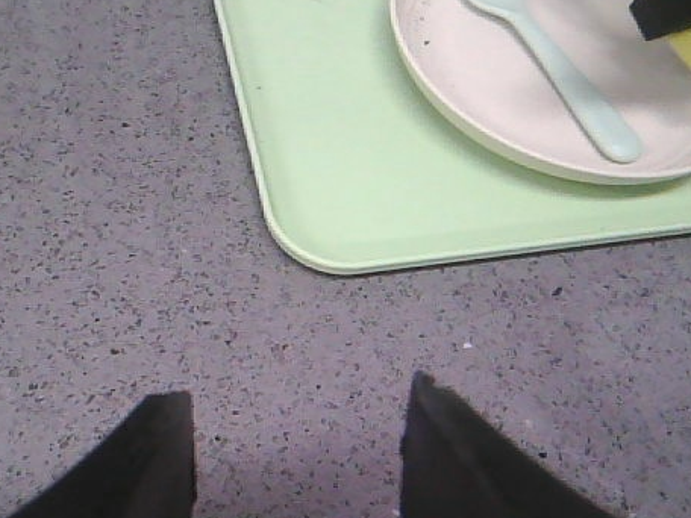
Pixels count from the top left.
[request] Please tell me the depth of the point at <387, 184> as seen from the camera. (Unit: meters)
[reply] 0.356 m
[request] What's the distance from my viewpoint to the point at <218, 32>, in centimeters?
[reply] 39.4 cm
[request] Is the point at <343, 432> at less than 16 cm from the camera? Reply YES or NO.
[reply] NO
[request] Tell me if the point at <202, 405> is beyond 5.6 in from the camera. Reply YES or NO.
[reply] YES
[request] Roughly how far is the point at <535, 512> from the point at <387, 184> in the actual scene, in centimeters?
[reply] 28.2 cm
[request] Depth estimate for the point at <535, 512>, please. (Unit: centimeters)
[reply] 8.1 cm
